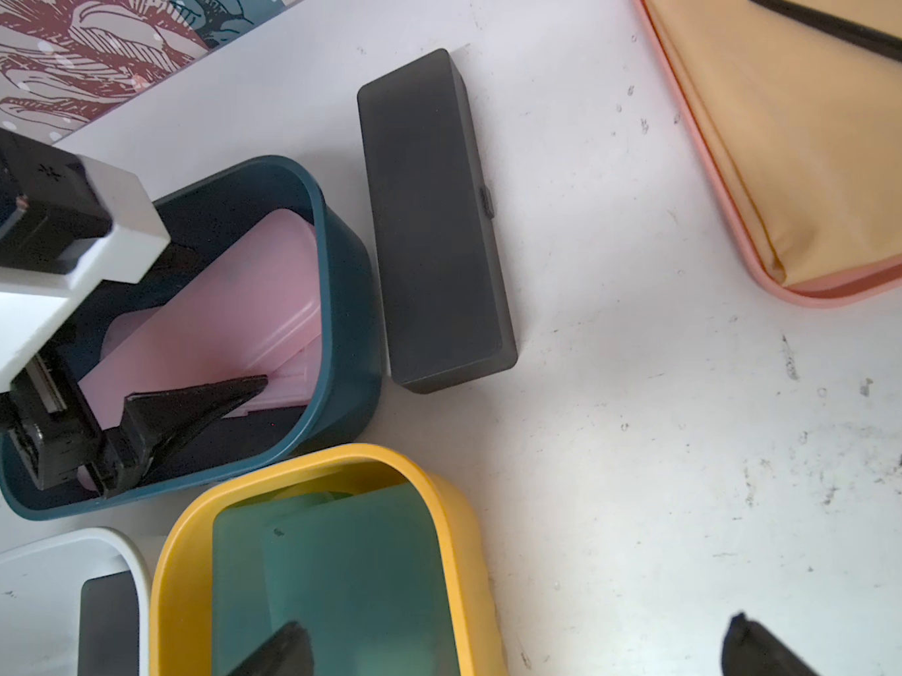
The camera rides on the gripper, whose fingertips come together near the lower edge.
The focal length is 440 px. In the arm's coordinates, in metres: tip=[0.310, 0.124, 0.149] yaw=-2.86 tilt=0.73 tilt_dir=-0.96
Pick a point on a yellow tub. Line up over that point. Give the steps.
Yellow tub: pixel (354, 468)
Going straight down, the gripper lands at: (595, 561)
Error right in the picture ~ -0.105 m
Error up in the picture ~ 0.042 m
Picture right, in the arm's axes = (cos(yaw), sin(yaw)) = (cos(-2.86), sin(-2.86)) = (-0.961, -0.278)
Picture up, in the arm's axes = (-sin(yaw), cos(yaw)) = (0.278, -0.961)
Move = error right * picture right + error up * picture up = -0.105 * (-0.961, -0.278) + 0.042 * (0.278, -0.961) = (0.113, -0.011) m
Target = tip + move = (0.310, 0.124) + (0.113, -0.011) = (0.423, 0.113) m
Length of the move = sqrt(0.113**2 + (-0.011)**2) = 0.114 m
Lined up to begin with (within 0.02 m)? 0.114 >= 0.02, so no
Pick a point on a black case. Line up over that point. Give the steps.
Black case: pixel (446, 314)
Going straight down, the gripper lands at: (595, 561)
Error right in the picture ~ -0.074 m
Error up in the picture ~ 0.121 m
Picture right, in the arm's axes = (cos(yaw), sin(yaw)) = (cos(-2.86), sin(-2.86)) = (-0.961, -0.278)
Picture up, in the arm's axes = (-sin(yaw), cos(yaw)) = (0.278, -0.961)
Move = error right * picture right + error up * picture up = -0.074 * (-0.961, -0.278) + 0.121 * (0.278, -0.961) = (0.105, -0.096) m
Target = tip + move = (0.310, 0.124) + (0.105, -0.096) = (0.415, 0.028) m
Length of the move = sqrt(0.105**2 + (-0.096)**2) = 0.142 m
Lined up to begin with (within 0.02 m)? 0.142 >= 0.02, so no
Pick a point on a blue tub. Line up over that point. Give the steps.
Blue tub: pixel (218, 207)
Going straight down, the gripper lands at: (595, 561)
Error right in the picture ~ -0.222 m
Error up in the picture ~ 0.194 m
Picture right, in the arm's axes = (cos(yaw), sin(yaw)) = (cos(-2.86), sin(-2.86)) = (-0.961, -0.278)
Picture up, in the arm's axes = (-sin(yaw), cos(yaw)) = (0.278, -0.961)
Move = error right * picture right + error up * picture up = -0.222 * (-0.961, -0.278) + 0.194 * (0.278, -0.961) = (0.267, -0.125) m
Target = tip + move = (0.310, 0.124) + (0.267, -0.125) = (0.577, -0.001) m
Length of the move = sqrt(0.267**2 + (-0.125)**2) = 0.295 m
Lined up to begin with (within 0.02 m)? 0.295 >= 0.02, so no
